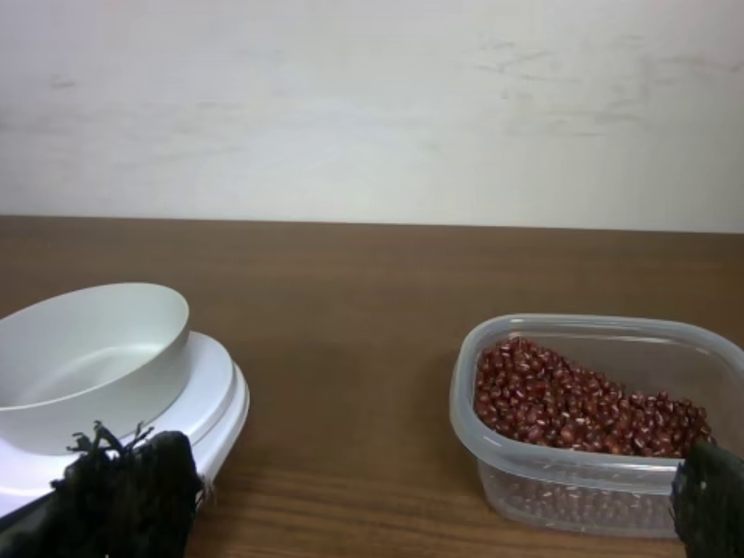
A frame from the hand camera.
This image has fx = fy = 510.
Seen from the wrist camera, the bowl at (72, 365) is offset from the fingertips by 25 cm to the left.
The side of the gripper that the scale at (3, 475) is on is the left.
For the fingers to point right at the scale at (3, 475), the wrist-cam view says move down.
The forward distance from the fingertips along the approach axis to the bowl at (72, 365) is 20 cm.
The forward offset of the scale at (3, 475) from the gripper's fingertips along the approach axis is 12 cm.
